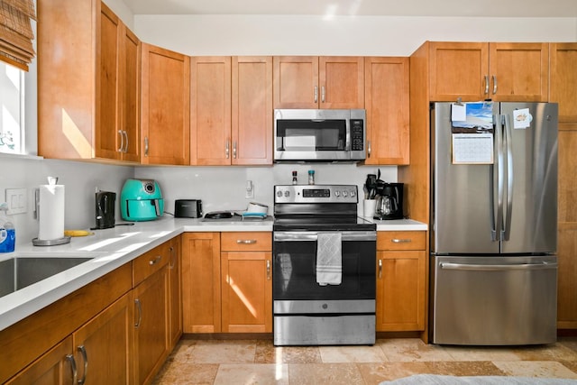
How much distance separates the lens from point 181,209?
10.8 feet

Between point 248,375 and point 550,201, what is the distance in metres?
2.32

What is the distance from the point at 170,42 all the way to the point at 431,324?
3072 mm

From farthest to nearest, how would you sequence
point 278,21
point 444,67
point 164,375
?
point 278,21 → point 444,67 → point 164,375

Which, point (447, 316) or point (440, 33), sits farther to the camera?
point (440, 33)

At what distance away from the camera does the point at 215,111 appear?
312 centimetres

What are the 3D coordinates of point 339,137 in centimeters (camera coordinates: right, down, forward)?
(40, -43, 307)

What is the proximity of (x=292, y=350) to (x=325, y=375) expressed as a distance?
15.7 inches

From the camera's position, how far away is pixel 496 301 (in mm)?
2703

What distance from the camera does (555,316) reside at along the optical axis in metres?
2.74

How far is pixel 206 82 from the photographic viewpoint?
3113 mm

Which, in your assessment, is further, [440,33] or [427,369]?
[440,33]

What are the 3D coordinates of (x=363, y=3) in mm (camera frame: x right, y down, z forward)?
(606, -1524, 3160)

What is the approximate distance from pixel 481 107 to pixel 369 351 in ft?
6.04

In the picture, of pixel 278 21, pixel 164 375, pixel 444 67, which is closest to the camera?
pixel 164 375

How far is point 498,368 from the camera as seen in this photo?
249cm

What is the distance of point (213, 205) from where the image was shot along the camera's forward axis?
3.44 meters

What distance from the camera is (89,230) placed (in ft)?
8.31

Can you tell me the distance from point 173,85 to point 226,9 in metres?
0.83

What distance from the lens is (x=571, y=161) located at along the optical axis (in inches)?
116

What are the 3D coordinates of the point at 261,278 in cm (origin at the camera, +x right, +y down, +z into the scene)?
(-19, 61, 281)

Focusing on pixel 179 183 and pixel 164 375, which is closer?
pixel 164 375

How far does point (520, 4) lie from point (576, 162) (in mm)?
1349
